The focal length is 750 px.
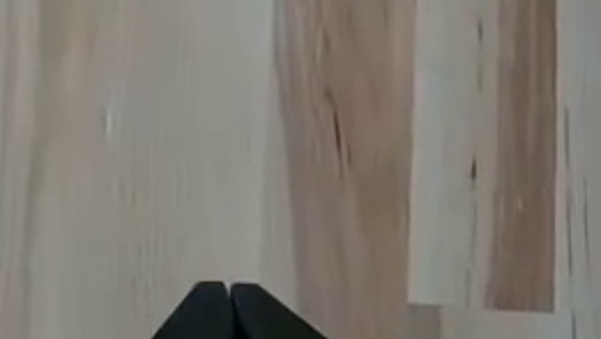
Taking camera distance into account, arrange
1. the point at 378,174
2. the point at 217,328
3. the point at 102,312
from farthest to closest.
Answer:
the point at 378,174
the point at 102,312
the point at 217,328

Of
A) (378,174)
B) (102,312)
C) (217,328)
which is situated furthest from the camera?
(378,174)

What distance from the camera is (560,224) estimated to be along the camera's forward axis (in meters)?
0.239

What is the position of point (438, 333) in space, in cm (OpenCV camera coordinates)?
(3.9, 4.8, 22.7)

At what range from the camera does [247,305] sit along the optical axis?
0.098m

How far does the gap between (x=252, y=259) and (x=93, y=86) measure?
0.230 feet

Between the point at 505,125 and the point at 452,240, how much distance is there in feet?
0.129

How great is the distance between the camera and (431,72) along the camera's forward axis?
0.784 feet

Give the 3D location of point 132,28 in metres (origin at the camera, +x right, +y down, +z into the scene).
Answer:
(-0.052, -0.043, 0.224)

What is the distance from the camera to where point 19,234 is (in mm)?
208

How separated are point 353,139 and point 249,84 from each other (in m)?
0.035

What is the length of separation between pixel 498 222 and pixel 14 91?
15.0 centimetres

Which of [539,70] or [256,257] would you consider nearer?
[256,257]

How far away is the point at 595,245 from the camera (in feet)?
0.788

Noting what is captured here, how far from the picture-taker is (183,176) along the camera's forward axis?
0.220 meters

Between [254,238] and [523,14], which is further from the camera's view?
[523,14]

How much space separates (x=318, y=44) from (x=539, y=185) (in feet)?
0.259

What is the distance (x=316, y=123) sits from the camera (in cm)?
23.0

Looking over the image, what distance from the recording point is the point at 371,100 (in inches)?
9.22

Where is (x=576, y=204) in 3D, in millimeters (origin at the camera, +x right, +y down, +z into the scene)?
(81, 11, 241)

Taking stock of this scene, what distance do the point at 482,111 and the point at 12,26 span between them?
0.477 ft

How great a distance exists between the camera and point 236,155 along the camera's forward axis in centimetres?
22.4
